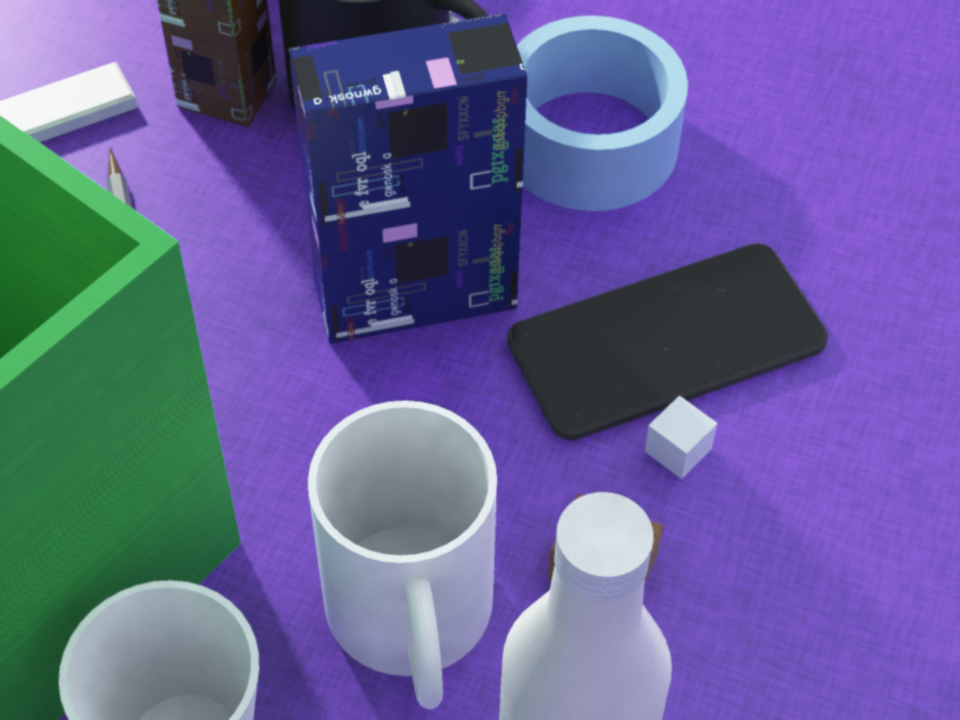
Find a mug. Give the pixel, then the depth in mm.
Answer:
(403, 508), 791 mm

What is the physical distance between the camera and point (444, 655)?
29.84 inches

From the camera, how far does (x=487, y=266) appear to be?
847 mm

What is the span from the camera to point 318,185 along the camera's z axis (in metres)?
0.770

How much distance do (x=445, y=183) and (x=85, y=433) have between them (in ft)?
0.731

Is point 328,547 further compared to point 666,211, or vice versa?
point 666,211

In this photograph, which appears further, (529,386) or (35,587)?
(529,386)

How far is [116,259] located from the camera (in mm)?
648

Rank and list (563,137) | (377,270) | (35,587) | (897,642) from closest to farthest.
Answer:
(35,587)
(897,642)
(377,270)
(563,137)

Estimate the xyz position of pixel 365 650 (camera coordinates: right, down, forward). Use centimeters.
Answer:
(-5.0, 12.6, 75.5)

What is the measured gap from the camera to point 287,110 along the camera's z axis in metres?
0.959

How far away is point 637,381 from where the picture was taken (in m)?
0.847

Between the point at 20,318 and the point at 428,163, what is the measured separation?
0.633 feet

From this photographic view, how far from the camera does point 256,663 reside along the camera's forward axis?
2.232 feet

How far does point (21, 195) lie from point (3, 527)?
5.09 inches

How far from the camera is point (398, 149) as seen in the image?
764 millimetres

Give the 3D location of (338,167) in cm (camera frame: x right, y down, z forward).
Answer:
(-6.2, -8.4, 76.4)

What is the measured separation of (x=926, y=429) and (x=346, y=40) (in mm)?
334
